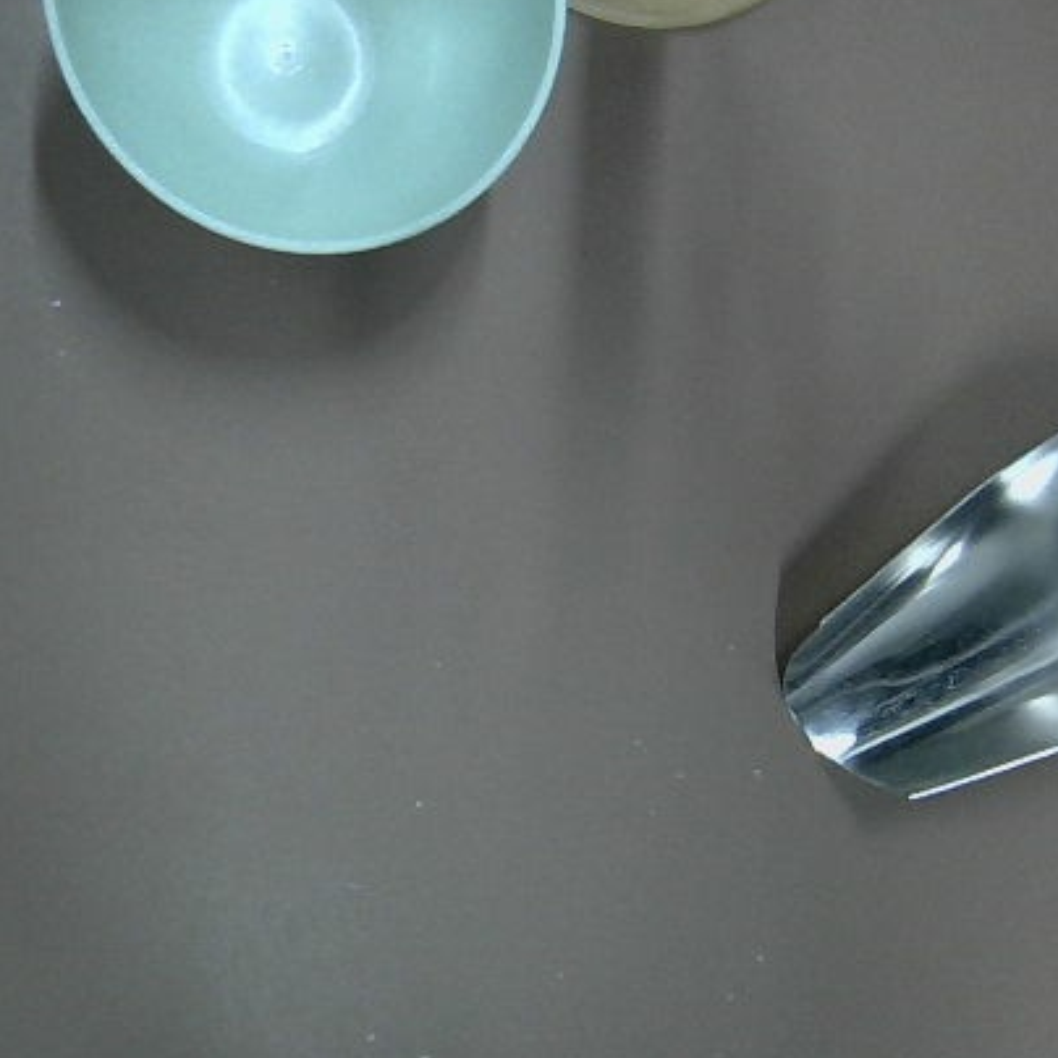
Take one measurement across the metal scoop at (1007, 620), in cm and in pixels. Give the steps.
True span ≈ 8.8 cm
Edge pixels: (963, 501), (1057, 751)
Span in the image = √((1057 - 963)² + (751 - 501)²) = 267 px
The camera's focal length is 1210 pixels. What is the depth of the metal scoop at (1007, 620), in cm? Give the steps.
Distance = focal length · true span / span in the image = 1210 · 8.8 / 267 = 39.9 cm
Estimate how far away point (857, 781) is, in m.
0.41
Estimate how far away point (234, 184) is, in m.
0.34
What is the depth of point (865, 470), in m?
0.40
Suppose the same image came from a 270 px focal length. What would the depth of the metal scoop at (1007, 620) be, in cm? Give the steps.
Distance = focal length · true span / span in the image = 270 · 8.8 / 267 = 8.9 cm
